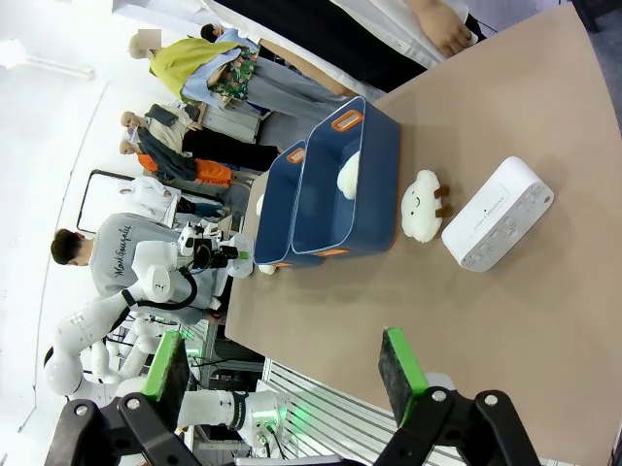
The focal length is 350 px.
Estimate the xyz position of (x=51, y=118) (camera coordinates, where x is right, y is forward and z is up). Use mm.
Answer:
(-2926, 3151, 1439)

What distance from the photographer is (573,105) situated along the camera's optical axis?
30.8cm

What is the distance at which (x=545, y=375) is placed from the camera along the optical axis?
0.963 ft

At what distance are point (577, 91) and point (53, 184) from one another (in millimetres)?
4235

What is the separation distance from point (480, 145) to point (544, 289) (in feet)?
0.726

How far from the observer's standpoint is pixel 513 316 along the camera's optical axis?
0.348 m

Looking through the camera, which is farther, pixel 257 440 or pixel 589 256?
pixel 257 440

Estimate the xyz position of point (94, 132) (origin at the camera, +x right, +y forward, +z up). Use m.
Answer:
(-2.405, 3.416, 1.273)

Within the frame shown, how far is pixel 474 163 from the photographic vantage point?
442 millimetres

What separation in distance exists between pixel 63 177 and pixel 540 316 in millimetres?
4203

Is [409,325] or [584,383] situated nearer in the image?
[584,383]

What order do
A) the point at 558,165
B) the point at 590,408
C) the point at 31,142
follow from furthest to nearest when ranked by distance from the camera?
the point at 31,142
the point at 558,165
the point at 590,408

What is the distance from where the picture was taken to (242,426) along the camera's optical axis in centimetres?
88.9

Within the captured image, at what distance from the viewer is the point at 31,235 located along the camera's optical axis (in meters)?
3.014

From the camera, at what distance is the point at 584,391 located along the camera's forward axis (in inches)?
9.85

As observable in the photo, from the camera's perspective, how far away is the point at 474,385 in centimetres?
36.8

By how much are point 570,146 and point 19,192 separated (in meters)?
4.358
